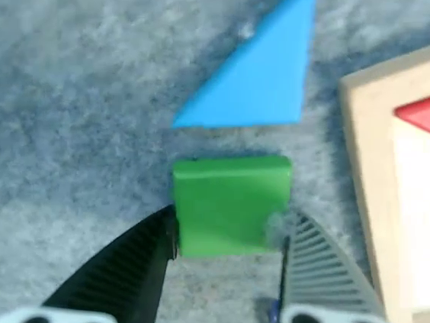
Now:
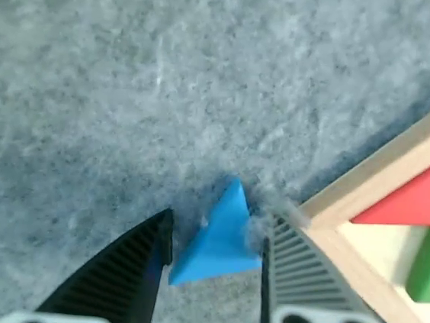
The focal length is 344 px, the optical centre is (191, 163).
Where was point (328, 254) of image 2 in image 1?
[364, 142]
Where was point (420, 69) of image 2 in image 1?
out of view
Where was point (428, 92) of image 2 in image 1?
out of view
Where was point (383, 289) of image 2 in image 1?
[388, 216]
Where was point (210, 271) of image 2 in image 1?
[219, 113]
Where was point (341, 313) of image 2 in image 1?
on the gripper
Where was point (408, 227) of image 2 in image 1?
out of view
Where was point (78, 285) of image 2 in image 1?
on the gripper
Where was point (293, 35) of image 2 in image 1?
out of view
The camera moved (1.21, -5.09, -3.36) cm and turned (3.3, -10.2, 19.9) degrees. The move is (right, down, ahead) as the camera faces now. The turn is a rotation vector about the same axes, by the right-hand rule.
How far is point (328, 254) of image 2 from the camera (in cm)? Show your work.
In image 1: (364, 142)
Lens distortion: small
With the camera's turn undone = (364, 142) rotated by (-3.3, 10.2, -19.9) degrees = (430, 85)
Shift in y = 85 - 254 = -169 px
Pixels from centre = 85 - 163 = -78 px
Depth = (focal length · move down - pixels from centre · move ahead) / shift = (344 · (-5.09) - (-78) · (-3.36)) / (-169) = (-1750.96 - 262.08) / (-169) = -2013.04 / (-169) = 11.9 cm
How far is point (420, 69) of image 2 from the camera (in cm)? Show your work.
In image 1: out of view, so can't triangulate
Depth ≈ 9.9 cm
